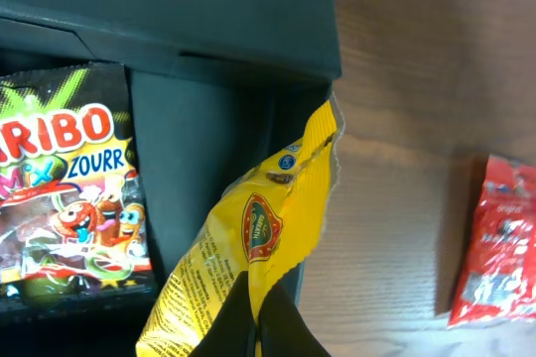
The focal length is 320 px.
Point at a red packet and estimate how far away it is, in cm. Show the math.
Location: (501, 291)
Edge pixels: (495, 317), (531, 167)
Apparent span = sqrt((531 - 495)**2 + (317 - 167)**2) = 154 px
Real span ~ 15.4 cm
Distance from the camera = focal length * real span / apparent span = 320 * 15.4 / 154 = 32.0 cm
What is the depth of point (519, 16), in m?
0.291
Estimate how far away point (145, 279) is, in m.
0.218
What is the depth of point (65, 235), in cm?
19.4
